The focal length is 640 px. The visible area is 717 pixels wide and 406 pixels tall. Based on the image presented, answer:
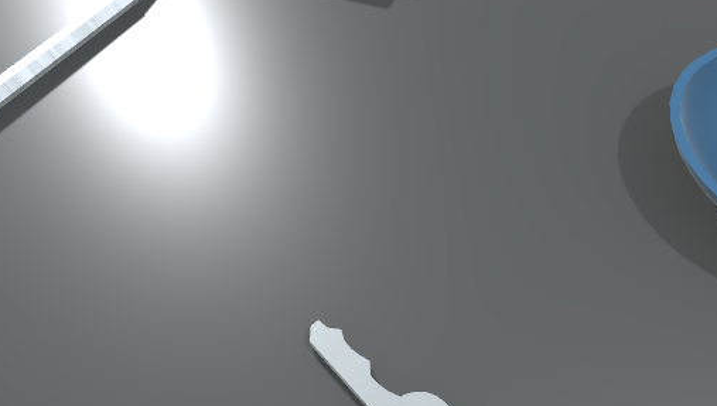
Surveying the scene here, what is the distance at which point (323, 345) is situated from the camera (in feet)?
0.499

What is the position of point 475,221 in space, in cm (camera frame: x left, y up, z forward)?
(-3.3, -0.5, 17.5)

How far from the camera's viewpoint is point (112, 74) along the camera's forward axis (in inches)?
8.73

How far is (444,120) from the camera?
0.658ft

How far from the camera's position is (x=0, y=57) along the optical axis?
23.0 centimetres

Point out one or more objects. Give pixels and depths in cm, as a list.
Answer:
- pencil [7, 85]: 21.1 cm
- key [392, 405]: 14.2 cm

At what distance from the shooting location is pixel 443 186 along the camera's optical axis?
18.4cm

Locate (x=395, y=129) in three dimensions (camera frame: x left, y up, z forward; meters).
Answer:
(-0.012, 0.023, 0.199)

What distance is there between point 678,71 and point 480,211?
0.096 m

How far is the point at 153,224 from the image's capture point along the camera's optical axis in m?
0.181

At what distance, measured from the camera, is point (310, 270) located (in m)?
0.169

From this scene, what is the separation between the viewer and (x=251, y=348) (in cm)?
15.6
